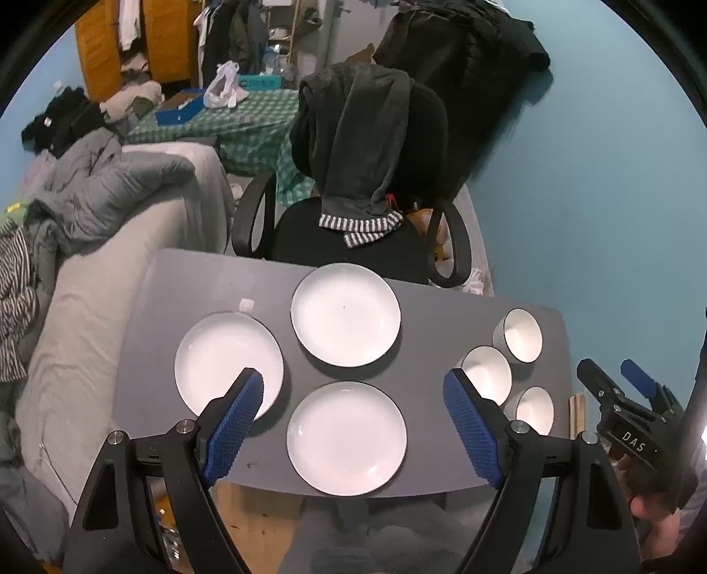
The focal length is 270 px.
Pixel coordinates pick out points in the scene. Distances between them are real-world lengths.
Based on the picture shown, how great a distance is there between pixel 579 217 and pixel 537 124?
375 millimetres

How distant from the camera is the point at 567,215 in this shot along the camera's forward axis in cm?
54.9

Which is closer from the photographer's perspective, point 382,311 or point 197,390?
point 197,390

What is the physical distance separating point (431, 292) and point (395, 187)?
45.4 centimetres

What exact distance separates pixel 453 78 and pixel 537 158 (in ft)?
1.306

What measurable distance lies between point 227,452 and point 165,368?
396mm

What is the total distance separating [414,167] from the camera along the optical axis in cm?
73.2

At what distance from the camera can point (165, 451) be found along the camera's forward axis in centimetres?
6.0

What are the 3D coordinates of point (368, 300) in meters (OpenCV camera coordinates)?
(0.028, 0.002, 0.463)

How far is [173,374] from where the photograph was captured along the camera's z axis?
363mm

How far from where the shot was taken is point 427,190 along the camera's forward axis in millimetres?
780

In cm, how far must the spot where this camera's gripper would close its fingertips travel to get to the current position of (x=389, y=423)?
29.9

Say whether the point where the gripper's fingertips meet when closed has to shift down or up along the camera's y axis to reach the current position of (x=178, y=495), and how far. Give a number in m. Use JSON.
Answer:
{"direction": "down", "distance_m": 0.018}

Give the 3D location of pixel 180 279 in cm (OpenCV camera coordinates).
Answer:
(-31.6, -3.5, 42.9)

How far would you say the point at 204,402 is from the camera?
0.351m

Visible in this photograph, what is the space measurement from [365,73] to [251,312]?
2.116 ft

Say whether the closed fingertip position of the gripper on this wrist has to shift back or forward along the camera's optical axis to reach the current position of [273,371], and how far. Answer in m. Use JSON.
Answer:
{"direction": "forward", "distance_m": 0.251}

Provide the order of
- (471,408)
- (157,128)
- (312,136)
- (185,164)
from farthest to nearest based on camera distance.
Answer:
1. (157,128)
2. (185,164)
3. (312,136)
4. (471,408)

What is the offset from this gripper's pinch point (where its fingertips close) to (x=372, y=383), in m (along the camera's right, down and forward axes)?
(0.033, 0.101, 0.295)

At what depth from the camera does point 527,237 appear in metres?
0.732

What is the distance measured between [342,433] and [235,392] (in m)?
0.324

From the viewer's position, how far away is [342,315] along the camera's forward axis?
0.450 meters

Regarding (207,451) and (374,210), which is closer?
(207,451)

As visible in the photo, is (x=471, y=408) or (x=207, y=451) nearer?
(x=207, y=451)

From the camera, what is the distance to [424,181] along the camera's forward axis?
2.481 ft

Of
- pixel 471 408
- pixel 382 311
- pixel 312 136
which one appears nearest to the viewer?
pixel 471 408

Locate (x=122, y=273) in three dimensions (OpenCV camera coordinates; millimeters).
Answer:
(-742, -80, 641)
